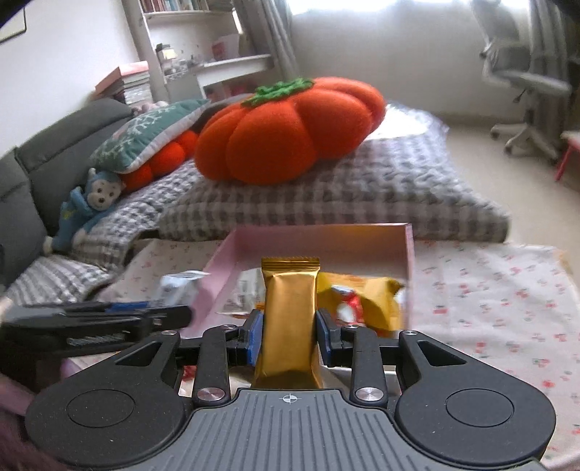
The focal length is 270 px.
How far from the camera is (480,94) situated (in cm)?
141.5

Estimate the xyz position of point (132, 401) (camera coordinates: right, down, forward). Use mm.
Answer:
(-37, 35, 48)

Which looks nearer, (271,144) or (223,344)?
(223,344)

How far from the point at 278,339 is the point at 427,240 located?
0.995 feet

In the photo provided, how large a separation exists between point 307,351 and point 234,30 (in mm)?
2491

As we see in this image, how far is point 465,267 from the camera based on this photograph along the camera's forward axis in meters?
0.289

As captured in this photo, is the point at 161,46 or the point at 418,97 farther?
the point at 418,97

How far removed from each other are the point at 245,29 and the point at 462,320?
241.8 cm

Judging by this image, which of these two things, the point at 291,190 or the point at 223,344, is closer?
the point at 223,344

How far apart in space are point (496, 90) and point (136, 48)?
2.484 meters

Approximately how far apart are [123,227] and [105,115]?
743mm

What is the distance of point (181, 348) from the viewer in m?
0.083

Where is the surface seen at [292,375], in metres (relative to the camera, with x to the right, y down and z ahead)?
(0.001, 0.056, 0.112)

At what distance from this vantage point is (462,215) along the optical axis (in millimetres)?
319

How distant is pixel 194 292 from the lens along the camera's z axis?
8.45 inches

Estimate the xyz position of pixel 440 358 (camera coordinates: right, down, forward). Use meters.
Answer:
(0.048, 0.035, 0.072)

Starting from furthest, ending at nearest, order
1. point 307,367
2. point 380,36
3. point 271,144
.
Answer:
point 380,36, point 271,144, point 307,367

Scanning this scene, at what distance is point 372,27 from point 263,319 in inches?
85.60

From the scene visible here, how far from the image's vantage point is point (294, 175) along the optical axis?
0.392m

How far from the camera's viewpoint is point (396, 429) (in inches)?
1.74

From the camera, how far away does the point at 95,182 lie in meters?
0.582

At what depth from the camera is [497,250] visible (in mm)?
291

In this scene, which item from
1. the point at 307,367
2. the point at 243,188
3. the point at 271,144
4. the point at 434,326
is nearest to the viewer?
the point at 307,367
